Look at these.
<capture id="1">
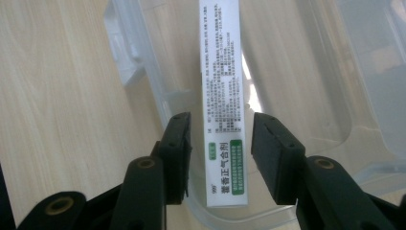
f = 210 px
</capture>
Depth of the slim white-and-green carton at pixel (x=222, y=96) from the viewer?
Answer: 13.9cm
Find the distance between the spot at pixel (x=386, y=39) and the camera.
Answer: 23.8cm
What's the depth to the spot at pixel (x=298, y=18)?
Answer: 24.0cm
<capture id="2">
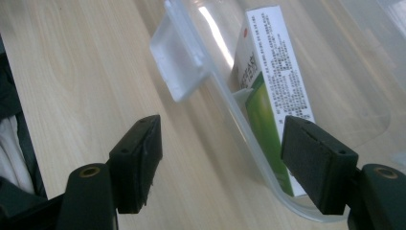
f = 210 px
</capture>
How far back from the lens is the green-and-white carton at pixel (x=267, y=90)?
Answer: 14.9cm
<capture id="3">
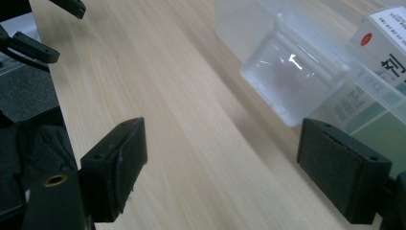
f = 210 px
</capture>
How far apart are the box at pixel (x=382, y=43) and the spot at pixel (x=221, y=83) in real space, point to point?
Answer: 14.5cm
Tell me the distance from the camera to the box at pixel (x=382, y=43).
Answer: 14.2cm
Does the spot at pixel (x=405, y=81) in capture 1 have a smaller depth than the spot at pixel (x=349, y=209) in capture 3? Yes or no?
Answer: No
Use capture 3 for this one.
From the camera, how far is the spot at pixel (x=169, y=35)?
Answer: 28.5cm
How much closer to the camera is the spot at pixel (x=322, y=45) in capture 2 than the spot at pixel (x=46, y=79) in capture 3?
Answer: 78.4cm
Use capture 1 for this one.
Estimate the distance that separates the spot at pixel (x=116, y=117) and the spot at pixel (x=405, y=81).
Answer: 33.3cm
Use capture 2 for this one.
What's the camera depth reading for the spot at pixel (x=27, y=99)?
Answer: 25.7cm
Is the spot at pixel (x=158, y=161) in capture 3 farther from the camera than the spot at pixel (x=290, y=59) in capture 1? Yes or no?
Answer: No
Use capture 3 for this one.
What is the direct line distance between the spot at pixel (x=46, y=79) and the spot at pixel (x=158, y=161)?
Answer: 114.0cm
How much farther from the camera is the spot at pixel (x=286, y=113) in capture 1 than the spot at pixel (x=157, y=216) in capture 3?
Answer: 5.3cm
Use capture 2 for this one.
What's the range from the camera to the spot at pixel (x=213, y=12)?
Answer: 27.1cm
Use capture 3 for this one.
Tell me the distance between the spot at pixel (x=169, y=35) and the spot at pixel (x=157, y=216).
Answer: 22.2cm
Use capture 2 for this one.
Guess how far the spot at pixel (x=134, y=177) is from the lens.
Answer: 6.8cm
